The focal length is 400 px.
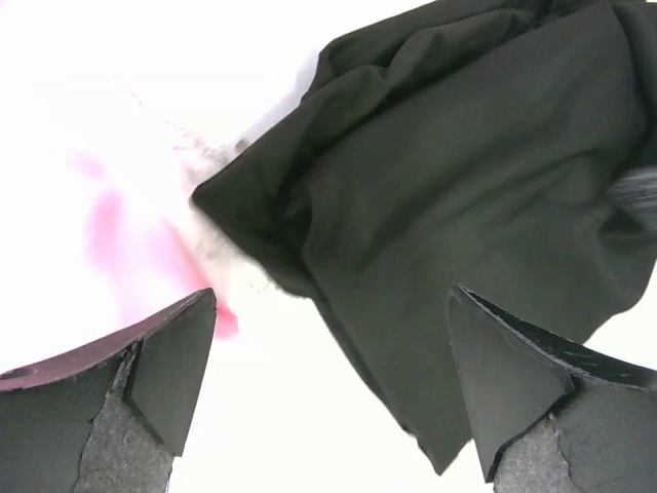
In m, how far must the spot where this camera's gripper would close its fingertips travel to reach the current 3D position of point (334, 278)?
0.049

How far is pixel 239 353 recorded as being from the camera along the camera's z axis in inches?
8.15

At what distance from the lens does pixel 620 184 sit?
0.613ft

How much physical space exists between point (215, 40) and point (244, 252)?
0.324 ft

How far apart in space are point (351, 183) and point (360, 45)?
68mm

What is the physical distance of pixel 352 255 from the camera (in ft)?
0.649

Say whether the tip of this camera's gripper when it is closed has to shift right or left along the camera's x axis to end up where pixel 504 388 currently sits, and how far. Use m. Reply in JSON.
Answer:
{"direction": "right", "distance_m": 0.044}

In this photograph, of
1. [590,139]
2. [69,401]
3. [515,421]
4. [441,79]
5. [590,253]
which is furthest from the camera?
[590,253]

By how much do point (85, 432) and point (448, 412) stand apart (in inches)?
8.51

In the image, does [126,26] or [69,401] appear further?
[126,26]

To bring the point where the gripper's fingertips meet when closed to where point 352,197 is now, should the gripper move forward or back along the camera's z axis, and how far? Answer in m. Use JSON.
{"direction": "forward", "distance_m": 0.041}

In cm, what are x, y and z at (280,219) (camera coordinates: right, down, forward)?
(-2.5, -1.3, 18.8)

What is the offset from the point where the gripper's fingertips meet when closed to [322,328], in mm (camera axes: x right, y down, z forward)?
(-5, 25, 73)

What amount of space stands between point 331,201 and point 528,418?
0.411ft

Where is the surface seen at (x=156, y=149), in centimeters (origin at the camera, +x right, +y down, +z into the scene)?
(-8.1, -4.5, 18.1)

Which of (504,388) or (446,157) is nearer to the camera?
(504,388)

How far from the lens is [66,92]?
16.6cm

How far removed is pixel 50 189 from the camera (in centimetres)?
16.8

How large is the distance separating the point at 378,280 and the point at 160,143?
12.2cm

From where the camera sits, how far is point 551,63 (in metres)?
0.213

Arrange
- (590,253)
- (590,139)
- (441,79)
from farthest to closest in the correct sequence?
1. (590,253)
2. (590,139)
3. (441,79)

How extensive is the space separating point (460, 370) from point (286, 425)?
0.125 metres

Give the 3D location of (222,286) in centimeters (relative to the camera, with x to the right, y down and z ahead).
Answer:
(-5.6, 1.9, 20.0)

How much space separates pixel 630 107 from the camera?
0.230m

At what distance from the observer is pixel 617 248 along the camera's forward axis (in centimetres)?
25.9

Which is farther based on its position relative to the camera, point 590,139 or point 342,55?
point 590,139

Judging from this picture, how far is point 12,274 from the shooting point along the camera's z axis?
167 mm
